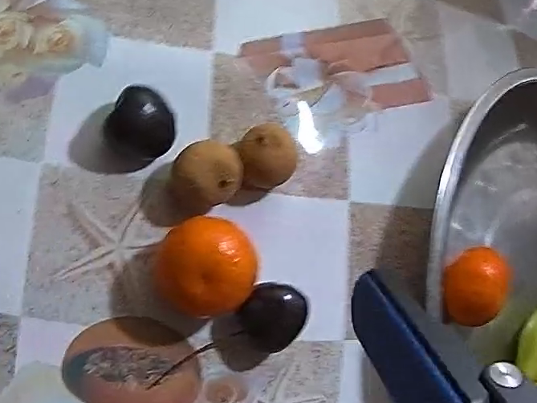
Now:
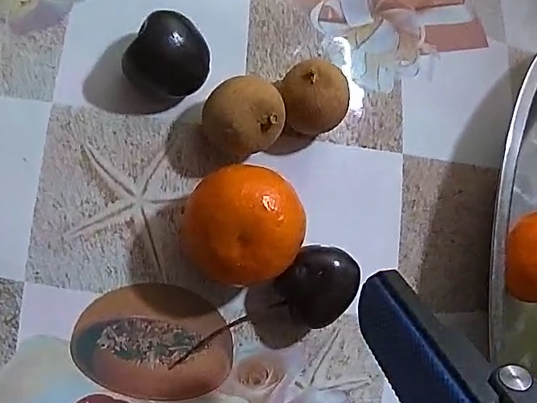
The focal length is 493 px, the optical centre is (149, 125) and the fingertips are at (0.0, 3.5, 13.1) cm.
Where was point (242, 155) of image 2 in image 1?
[204, 207]
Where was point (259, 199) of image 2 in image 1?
[218, 244]
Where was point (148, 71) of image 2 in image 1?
[124, 137]
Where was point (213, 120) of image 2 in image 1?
[180, 177]
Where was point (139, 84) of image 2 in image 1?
[116, 148]
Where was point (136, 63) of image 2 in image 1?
[114, 130]
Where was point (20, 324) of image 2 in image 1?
[17, 353]
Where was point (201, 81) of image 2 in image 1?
[169, 144]
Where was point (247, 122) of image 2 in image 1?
[208, 180]
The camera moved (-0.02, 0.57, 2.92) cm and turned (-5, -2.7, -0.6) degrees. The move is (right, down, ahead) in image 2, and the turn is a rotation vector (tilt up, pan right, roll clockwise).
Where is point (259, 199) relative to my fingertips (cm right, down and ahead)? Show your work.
Same point in image 1: (218, 244)
Lens distortion: small
Without the rotation = (218, 244) rotated by (5, 2.7, 0.6) degrees = (239, 201)
Parallax in x = 239 - 259 = -20 px
Pixels from centre = 239 - 149 = 90 px
Depth = (focal length * move right - pixels from centre * move ahead) / parallax = (493 * (-0.02) - 90 * 2.92) / (-20) = (-9.86 - 262.8) / (-20) = -272.66 / (-20) = 13.6 cm
Right of the camera = (x - centre x) * depth / focal length = (259 - 149) * 13.6 / 493 = 3.0 cm
Down from the camera = (y - centre y) * depth / focal length = (199 - 125) * 13.6 / 493 = 2.0 cm
Offset = (right, down, depth) - fingertips = (3.0, 2.0, 13.6) - (0.0, 3.5, 13.1) = (3.0, -1.5, 0.5) cm
Would closing now pinch that exact spot? maybe
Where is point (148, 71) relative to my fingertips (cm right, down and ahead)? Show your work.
Same point in image 1: (124, 137)
Lens distortion: small
Without the rotation = (124, 137) rotated by (5, 2.7, 0.6) degrees = (147, 94)
Parallax in y = 94 - 71 = 23 px
Pixels from centre = 94 - 125 = -31 px
Depth = (focal length * move down - pixels from centre * move ahead) / parallax = (493 * 0.57 - (-31) * 2.92) / 23 = (281.01 - (-90.52)) / 23 = 371.53 / 23 = 16.2 cm
Right of the camera = (x - centre x) * depth / focal length = (148 - 149) * 16.2 / 493 = 0.0 cm
Down from the camera = (y - centre y) * depth / focal length = (71 - 125) * 16.2 / 493 = -1.8 cm
Offset = (right, down, depth) - fingertips = (0.0, -1.8, 16.2) - (0.0, 3.5, 13.1) = (0.0, -5.3, 3.1) cm
Would closing now pinch that exact spot? no
